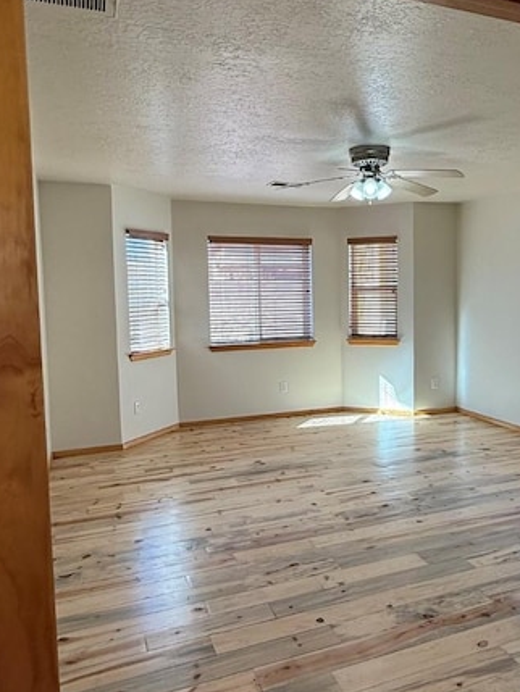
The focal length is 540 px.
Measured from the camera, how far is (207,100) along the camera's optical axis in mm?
2723

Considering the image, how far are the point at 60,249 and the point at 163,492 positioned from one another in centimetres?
235

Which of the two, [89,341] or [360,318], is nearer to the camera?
[89,341]

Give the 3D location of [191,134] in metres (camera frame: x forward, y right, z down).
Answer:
(3.36, -0.40, -1.30)

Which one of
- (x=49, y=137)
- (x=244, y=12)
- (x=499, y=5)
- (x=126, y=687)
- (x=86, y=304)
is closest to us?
(x=499, y=5)

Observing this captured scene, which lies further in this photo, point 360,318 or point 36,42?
point 360,318

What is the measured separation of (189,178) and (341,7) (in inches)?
125

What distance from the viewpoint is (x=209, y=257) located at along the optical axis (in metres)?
6.01

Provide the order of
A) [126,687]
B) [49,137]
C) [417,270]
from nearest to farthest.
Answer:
1. [126,687]
2. [49,137]
3. [417,270]

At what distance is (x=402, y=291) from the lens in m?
6.12

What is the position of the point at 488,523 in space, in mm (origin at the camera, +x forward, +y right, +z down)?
(3414, 1498, 1146)

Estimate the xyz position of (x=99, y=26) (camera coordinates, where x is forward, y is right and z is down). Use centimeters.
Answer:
(196, -55, -113)

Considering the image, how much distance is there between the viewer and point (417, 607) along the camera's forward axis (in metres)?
2.56

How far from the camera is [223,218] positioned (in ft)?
19.7

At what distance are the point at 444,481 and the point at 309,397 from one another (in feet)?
8.41

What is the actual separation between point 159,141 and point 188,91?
100 centimetres

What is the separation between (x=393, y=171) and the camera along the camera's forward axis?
4171mm

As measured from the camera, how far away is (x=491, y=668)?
2124 millimetres

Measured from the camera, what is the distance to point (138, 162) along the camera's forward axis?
416cm

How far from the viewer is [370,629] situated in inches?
95.5

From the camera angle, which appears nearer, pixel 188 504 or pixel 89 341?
pixel 188 504

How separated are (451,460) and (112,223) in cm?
370

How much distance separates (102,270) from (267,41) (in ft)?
11.2
